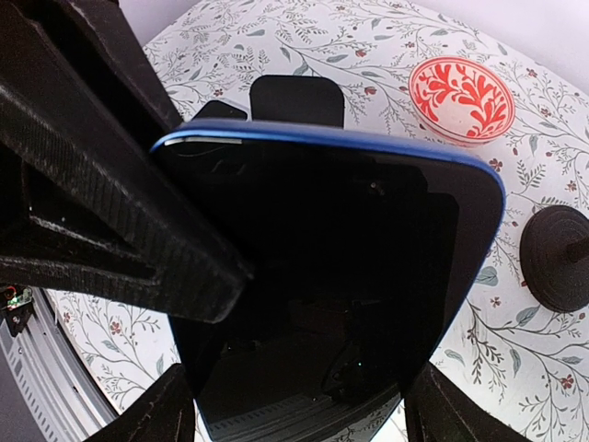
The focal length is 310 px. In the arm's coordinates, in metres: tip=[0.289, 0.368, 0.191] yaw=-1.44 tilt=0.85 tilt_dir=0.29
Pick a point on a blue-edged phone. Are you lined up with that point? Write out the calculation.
Blue-edged phone: at (364, 230)
Spot straight below the gripper: (299, 379)
Offset right in the image ~ 0.023 m
Offset up in the image ~ 0.033 m
Image right, in the arm's axes = (cos(yaw), sin(yaw)) = (cos(-1.44), sin(-1.44)) = (0.130, -0.991)
Image up, in the arm's axes = (-sin(yaw), cos(yaw)) = (0.991, 0.130)
Move = offset right * image right + offset up * image up = 0.023 * (0.130, -0.991) + 0.033 * (0.991, 0.130) = (0.036, -0.019) m
Target = tip + move = (0.289, 0.368) + (0.036, -0.019) = (0.325, 0.349) m
Distance to move = sqrt(0.036**2 + (-0.019)**2) = 0.041 m
Lined up (within 0.02 m)? 0.041 >= 0.02, so no
